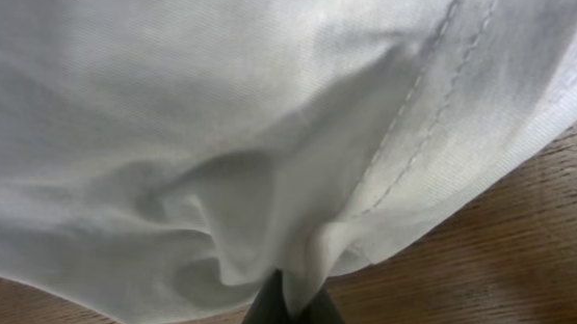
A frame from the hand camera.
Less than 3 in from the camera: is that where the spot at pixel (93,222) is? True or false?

False.

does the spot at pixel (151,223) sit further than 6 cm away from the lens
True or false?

True.

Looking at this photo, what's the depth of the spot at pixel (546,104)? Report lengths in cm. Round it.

About 7 cm.

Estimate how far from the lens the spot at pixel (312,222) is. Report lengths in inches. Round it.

About 3 in.

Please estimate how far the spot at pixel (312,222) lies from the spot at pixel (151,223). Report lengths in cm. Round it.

About 4 cm.

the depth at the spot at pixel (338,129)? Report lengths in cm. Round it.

About 8 cm.

